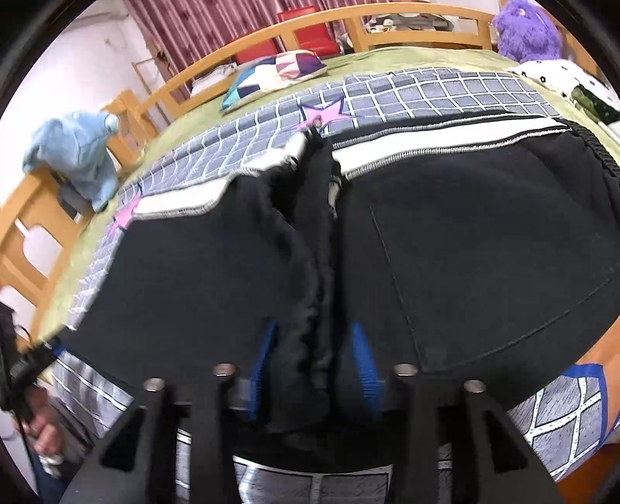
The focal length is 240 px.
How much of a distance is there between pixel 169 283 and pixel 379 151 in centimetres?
22.8

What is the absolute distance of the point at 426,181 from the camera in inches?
6.43

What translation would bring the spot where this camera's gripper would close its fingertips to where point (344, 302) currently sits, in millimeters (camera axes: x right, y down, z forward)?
(17, -14, 14)

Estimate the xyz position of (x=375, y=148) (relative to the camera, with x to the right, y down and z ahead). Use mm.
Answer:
(56, -106, 196)

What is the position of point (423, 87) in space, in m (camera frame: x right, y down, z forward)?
(0.186, -0.302, 0.293)

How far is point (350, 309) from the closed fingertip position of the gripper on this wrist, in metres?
0.025

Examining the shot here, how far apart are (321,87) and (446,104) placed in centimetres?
30.2

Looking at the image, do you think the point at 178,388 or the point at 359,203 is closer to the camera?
the point at 178,388

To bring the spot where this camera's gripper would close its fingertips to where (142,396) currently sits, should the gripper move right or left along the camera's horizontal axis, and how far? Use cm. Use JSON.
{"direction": "left", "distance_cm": 5.8}

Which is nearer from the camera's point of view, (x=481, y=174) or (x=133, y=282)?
(x=481, y=174)

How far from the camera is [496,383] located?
0.083 m

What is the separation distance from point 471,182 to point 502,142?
7.7cm

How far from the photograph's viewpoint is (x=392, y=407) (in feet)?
0.207

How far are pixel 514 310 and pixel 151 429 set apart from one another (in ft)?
0.543

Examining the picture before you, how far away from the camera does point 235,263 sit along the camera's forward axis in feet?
0.608

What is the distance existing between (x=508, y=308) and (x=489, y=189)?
91mm

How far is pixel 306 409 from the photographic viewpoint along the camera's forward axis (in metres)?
0.085

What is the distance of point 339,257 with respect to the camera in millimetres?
163

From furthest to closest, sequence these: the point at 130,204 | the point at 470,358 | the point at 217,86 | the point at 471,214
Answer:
1. the point at 217,86
2. the point at 130,204
3. the point at 471,214
4. the point at 470,358

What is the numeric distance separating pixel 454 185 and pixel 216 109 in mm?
923

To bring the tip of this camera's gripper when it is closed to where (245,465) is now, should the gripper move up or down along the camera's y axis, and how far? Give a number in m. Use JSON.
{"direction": "down", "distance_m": 0.084}

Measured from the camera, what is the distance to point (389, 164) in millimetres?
184

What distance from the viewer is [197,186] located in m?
0.252

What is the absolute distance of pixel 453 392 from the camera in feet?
0.207

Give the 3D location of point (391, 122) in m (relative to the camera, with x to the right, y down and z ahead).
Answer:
(0.078, -0.146, 0.205)

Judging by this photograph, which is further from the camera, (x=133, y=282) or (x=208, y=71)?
(x=208, y=71)

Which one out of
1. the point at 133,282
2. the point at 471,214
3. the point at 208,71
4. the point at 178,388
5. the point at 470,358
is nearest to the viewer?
the point at 178,388
